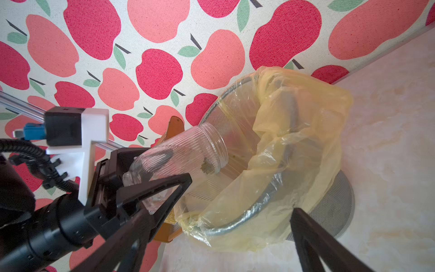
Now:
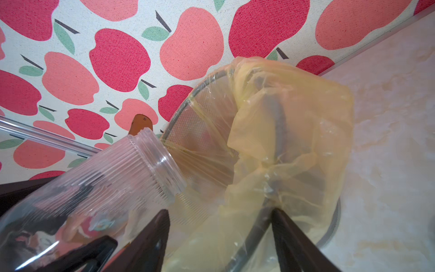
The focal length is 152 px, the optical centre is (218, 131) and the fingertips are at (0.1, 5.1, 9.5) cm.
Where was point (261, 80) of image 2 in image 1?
[279, 82]
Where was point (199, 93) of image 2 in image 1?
[227, 96]
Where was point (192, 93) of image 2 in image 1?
[221, 96]
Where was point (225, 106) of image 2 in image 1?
[248, 107]
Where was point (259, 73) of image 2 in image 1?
[278, 77]
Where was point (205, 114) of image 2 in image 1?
[230, 114]
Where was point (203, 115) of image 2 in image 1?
[229, 115]
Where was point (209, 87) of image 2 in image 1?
[236, 90]
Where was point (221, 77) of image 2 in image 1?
[246, 82]
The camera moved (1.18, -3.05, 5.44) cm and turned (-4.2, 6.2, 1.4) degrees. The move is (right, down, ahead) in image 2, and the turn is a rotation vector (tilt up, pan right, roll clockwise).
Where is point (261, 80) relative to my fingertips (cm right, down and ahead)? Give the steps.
In image 1: (279, 82)
Lens distortion: small, but non-square pixels can throw off triangulation
Depth by eye: about 13.9 cm
Right of the camera: about 3.9 cm
Down from the camera: about -4.3 cm
Offset = (right, down, depth) - fingertips = (3.9, -4.3, 13.9) - (0.1, 5.1, 9.5) = (3.8, -9.4, 4.4) cm
Between the fingers? no
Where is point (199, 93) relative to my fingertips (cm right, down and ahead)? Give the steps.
In image 1: (227, 96)
Lens distortion: small, but non-square pixels can throw off triangulation
Depth by eye: about 25.0 cm
Right of the camera: about -3.1 cm
Down from the camera: about -5.8 cm
Offset = (right, down, depth) - fingertips = (-3.1, -5.8, 25.0) - (0.1, 5.1, 9.5) = (-3.2, -10.9, 15.5) cm
Between the fingers? no
